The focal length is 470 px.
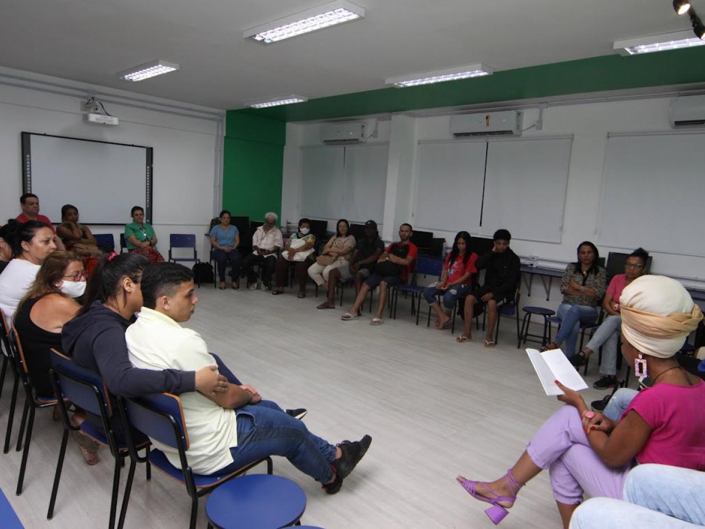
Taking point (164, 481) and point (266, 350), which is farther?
point (266, 350)

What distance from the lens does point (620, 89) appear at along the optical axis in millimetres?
5155

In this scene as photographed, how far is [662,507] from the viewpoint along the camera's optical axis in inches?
55.9

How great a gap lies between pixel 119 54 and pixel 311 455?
5106 millimetres

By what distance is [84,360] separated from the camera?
6.14 ft

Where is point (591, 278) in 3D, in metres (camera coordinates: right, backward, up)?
(2.37, -4.64, -0.13)

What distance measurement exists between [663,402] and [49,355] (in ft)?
8.52

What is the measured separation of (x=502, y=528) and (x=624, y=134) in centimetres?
500

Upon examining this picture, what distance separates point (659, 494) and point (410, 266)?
16.0 feet

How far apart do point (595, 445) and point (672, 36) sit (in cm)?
342

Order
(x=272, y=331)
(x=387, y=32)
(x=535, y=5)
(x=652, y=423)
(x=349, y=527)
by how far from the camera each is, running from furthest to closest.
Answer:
1. (x=272, y=331)
2. (x=387, y=32)
3. (x=535, y=5)
4. (x=349, y=527)
5. (x=652, y=423)

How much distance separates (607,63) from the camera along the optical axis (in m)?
4.38

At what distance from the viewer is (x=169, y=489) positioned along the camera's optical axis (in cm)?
230

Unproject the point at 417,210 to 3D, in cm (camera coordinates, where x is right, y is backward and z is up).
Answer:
(105, -757, 88)

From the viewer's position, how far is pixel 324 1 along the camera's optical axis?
354cm

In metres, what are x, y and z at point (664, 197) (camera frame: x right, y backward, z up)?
(3.49, -5.21, 0.75)

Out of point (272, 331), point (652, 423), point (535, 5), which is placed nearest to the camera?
point (652, 423)

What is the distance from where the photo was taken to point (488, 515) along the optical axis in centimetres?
204

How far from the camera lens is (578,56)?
4284mm

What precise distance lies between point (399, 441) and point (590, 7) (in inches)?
126

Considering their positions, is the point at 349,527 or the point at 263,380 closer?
the point at 349,527

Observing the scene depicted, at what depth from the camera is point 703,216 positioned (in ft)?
16.3

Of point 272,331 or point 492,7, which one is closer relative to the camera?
point 492,7
